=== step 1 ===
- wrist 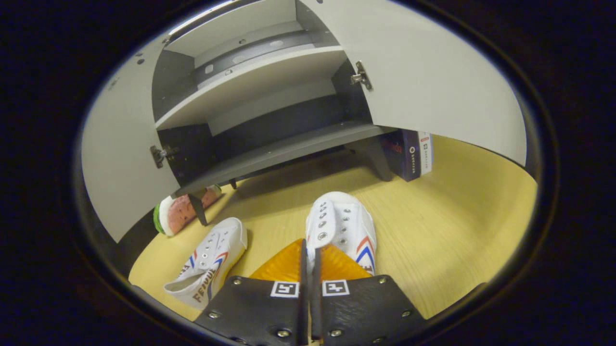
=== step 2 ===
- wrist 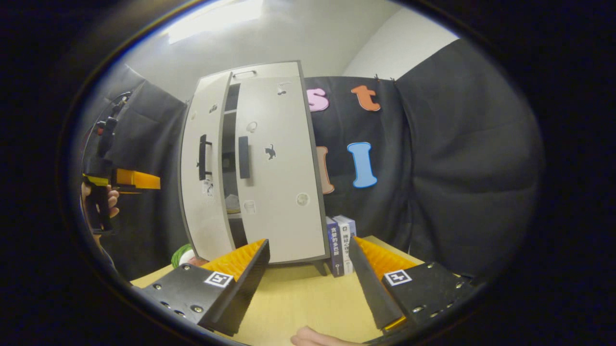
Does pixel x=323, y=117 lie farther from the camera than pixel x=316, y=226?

Yes.

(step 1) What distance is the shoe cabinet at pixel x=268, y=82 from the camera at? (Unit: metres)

0.326 m.

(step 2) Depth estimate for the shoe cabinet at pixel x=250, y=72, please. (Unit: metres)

0.531 m.

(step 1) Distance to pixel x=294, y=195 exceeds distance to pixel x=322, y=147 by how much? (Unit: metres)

0.120 m.

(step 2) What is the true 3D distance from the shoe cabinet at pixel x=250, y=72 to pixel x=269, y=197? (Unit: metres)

0.647 m.

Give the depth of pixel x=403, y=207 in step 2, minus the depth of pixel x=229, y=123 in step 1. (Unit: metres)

0.455 m.

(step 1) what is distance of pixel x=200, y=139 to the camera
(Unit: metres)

0.431 m.

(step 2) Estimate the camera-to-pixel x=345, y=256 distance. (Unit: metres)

0.479 m.

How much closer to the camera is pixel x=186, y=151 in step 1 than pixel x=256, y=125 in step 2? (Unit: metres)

0.145 m.

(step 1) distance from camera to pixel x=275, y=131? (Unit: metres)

0.524 m.

